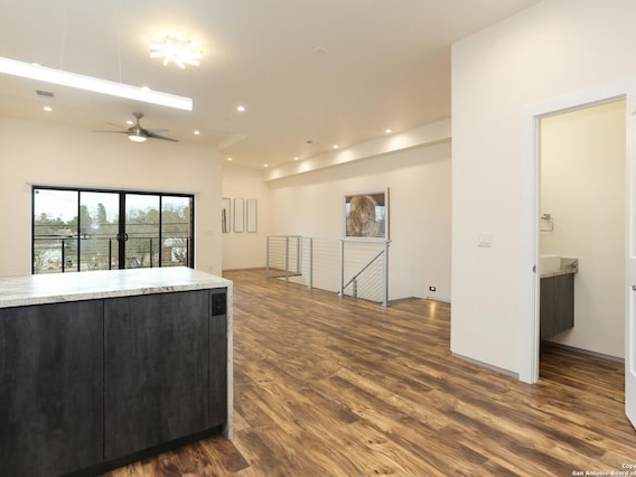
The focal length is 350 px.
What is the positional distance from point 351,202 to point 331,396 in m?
6.11

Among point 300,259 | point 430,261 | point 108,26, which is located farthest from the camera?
point 300,259

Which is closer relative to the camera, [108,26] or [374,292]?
[108,26]

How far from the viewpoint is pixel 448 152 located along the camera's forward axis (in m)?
6.25

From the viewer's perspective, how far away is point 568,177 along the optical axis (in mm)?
3737

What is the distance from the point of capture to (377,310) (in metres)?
5.50

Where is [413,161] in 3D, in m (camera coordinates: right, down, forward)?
(1.90, -1.52, 6.90)

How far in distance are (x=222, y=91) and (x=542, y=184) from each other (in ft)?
13.6

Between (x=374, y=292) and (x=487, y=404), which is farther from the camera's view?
(x=374, y=292)

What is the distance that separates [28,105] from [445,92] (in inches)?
249

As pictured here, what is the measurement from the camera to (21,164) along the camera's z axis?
607 centimetres

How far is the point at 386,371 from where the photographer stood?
10.3 feet

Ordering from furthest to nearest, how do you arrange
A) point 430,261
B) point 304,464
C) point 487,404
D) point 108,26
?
point 430,261
point 108,26
point 487,404
point 304,464

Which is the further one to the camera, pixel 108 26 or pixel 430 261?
pixel 430 261

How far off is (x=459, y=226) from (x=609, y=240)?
4.83ft

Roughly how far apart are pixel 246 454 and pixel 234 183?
30.7 feet

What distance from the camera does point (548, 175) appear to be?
390 cm

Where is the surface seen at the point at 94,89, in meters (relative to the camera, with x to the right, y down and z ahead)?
(-1.51, -1.01, 2.30)

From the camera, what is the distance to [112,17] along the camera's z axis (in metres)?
2.98

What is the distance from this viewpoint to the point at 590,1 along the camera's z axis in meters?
2.59

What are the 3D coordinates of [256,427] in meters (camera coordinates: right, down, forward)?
(-0.40, 1.24, 2.25)

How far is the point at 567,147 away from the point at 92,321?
4.54 metres

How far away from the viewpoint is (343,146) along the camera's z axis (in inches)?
315
